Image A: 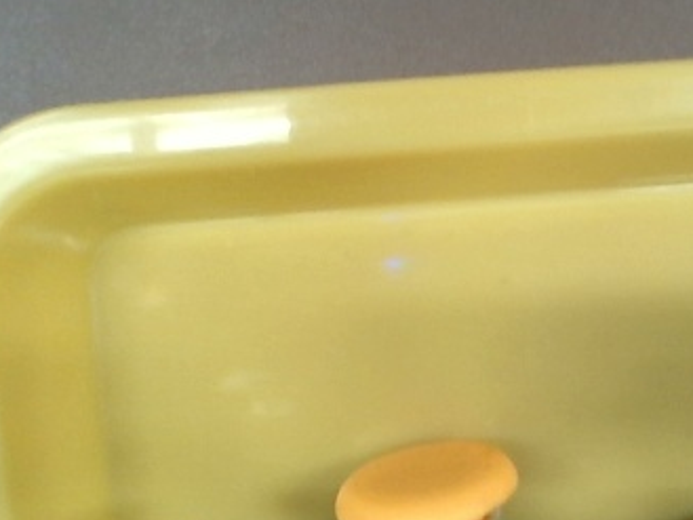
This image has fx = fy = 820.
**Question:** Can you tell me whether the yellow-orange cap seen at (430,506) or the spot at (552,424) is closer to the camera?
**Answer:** yellow-orange cap seen at (430,506)

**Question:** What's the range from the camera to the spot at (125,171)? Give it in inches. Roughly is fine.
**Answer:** 7

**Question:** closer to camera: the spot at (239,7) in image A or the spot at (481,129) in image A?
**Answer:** spot at (481,129) in image A

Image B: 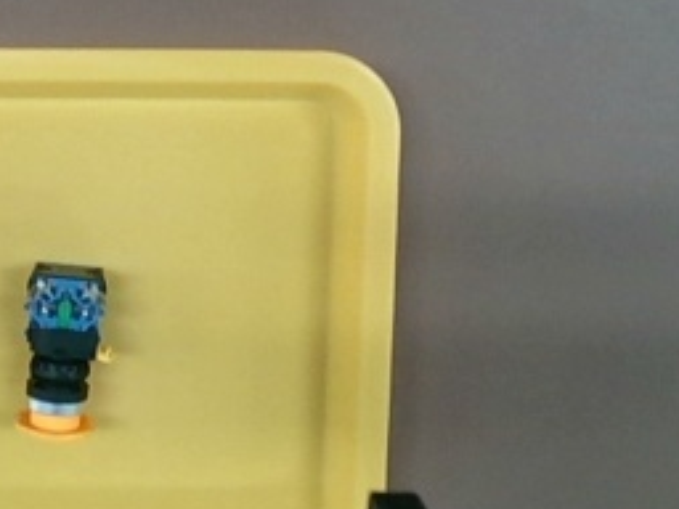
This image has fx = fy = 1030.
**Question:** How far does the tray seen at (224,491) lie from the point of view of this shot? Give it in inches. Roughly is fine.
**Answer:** 21

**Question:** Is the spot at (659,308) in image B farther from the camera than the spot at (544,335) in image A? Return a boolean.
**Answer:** True

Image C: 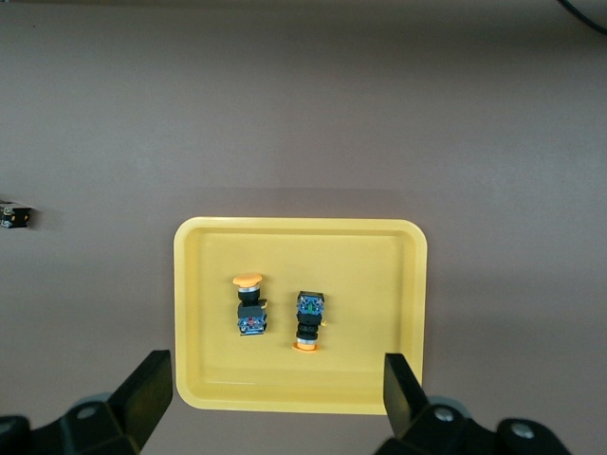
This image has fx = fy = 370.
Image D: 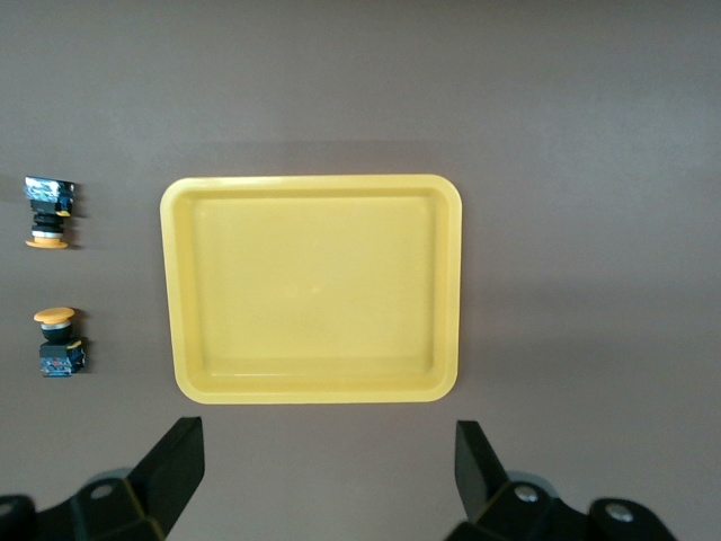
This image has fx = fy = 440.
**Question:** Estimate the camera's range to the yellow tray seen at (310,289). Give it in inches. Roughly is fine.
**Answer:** 20

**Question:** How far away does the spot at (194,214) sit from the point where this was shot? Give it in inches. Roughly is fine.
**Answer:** 20

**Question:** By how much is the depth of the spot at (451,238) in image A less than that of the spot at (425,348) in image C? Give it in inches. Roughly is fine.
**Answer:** 13

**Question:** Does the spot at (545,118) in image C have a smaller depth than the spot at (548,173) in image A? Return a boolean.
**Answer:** False

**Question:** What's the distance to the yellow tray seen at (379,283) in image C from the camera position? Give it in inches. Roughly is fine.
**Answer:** 20

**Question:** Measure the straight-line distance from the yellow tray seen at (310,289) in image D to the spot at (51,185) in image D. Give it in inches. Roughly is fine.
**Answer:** 12

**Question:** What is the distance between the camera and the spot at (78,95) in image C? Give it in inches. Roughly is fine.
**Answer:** 20

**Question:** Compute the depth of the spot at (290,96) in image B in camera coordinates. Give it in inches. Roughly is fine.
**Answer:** 19

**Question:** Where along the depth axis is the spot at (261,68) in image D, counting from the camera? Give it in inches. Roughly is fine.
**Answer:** 19

